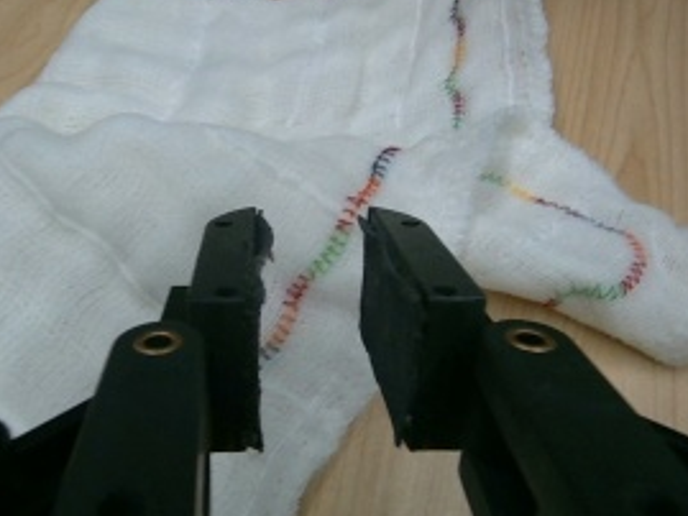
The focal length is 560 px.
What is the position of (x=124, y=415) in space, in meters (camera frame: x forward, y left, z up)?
(0.059, 0.024, -0.017)

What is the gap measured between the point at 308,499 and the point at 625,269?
100mm

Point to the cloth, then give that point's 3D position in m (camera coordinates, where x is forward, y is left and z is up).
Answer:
(246, 90), at (0.196, 0.035, 0.060)

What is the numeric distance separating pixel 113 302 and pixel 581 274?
123mm

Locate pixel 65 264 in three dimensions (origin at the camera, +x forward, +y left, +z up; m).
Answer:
(0.143, 0.076, -0.002)

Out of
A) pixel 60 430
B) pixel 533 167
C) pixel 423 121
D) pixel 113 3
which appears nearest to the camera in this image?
pixel 60 430

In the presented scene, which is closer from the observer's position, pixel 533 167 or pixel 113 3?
pixel 533 167

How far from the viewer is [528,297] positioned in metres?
0.157

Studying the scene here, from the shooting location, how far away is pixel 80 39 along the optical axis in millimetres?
211

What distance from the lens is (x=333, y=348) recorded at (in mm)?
147

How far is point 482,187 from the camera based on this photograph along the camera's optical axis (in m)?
0.158

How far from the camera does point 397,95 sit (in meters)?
0.202

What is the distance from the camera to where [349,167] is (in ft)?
0.554

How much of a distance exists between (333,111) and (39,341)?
120 mm

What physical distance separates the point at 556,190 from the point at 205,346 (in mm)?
119

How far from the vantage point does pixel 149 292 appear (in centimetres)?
14.7

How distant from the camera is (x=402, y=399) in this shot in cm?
8.5

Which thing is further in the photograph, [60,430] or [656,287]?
[656,287]
